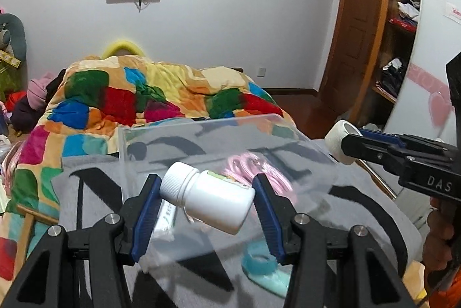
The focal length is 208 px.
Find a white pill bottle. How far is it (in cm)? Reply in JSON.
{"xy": [208, 200], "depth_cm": 10.2}
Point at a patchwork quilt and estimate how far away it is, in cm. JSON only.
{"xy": [153, 97], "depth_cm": 76.4}
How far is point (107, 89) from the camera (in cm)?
62.6
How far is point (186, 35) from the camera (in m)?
1.609
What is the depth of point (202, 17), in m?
1.562
